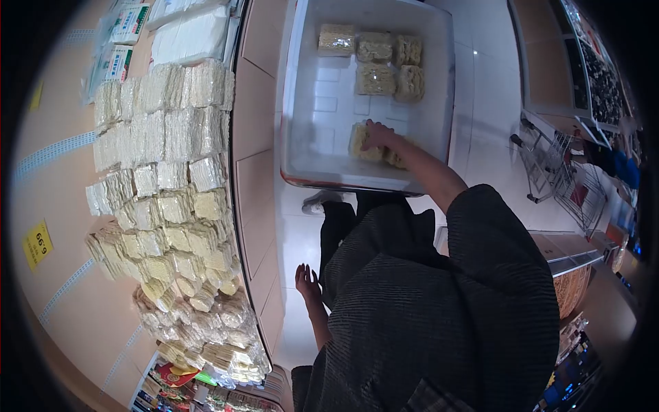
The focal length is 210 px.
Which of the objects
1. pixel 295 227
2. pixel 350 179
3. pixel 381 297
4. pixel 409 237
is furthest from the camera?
pixel 295 227

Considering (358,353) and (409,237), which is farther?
(409,237)

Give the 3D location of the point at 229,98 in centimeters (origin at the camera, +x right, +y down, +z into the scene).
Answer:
(-39.9, -44.4, 65.3)

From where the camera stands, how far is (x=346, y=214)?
4.179ft

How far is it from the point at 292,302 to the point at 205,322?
1.308 metres

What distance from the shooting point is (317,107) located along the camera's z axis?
712 millimetres

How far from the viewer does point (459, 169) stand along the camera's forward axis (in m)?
1.466

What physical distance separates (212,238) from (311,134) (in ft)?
1.797

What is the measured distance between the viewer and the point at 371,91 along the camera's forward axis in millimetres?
613

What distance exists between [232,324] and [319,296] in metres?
0.604

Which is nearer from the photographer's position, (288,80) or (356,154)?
(288,80)

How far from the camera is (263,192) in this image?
122.9 centimetres

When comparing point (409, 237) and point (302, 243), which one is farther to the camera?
point (302, 243)

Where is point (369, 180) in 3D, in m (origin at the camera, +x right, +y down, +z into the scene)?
(0.094, -0.082, 0.527)

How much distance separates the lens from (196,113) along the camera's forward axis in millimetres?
502

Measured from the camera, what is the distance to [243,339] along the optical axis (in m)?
0.957

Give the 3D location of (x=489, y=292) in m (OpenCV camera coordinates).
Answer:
(0.173, 0.088, 0.172)

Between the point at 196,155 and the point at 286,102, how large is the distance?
351 millimetres

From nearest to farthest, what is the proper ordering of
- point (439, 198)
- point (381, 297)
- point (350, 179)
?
1. point (381, 297)
2. point (439, 198)
3. point (350, 179)

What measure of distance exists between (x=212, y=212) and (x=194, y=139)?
0.304 meters

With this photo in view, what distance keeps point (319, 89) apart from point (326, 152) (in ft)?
0.813

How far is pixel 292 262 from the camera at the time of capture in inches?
70.41

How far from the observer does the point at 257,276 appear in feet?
3.972
